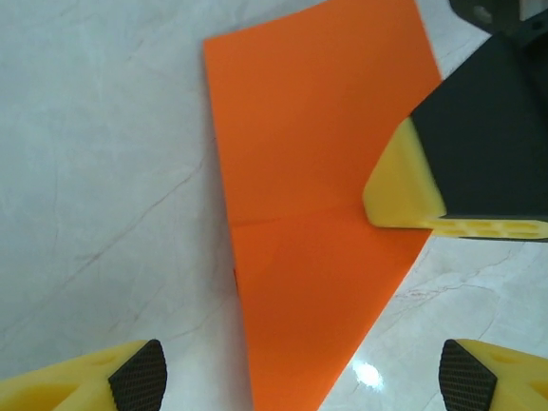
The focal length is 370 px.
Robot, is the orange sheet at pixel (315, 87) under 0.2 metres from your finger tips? yep
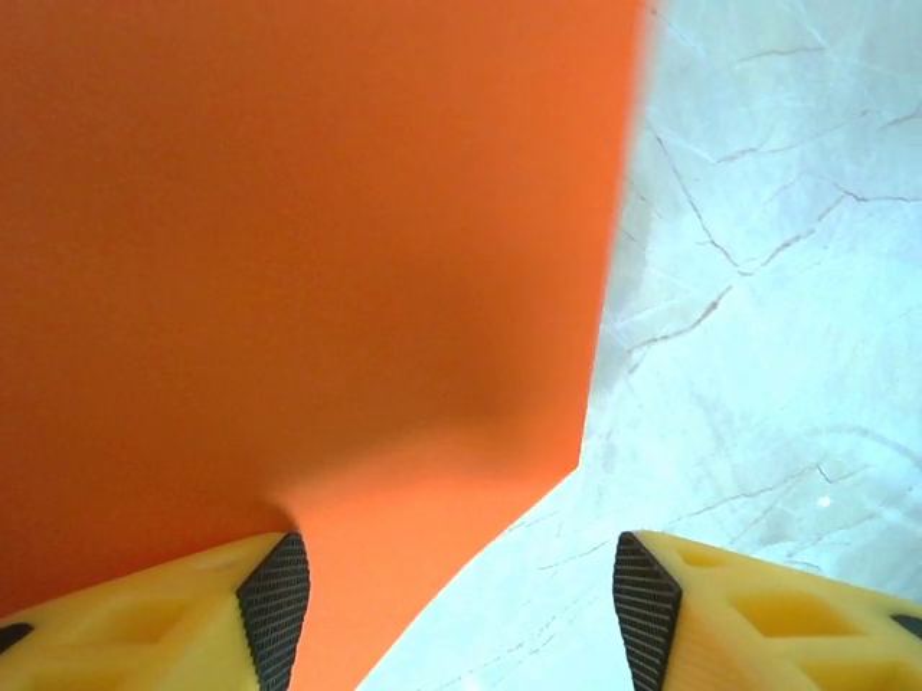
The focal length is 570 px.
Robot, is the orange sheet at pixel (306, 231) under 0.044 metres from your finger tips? nope
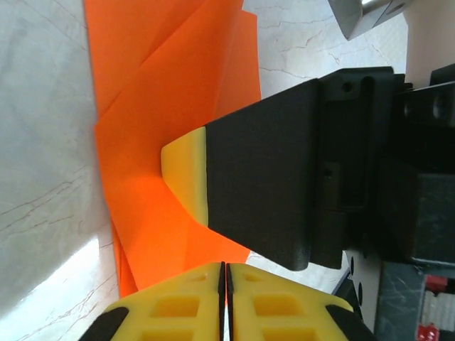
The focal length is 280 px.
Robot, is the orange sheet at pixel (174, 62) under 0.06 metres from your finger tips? nope
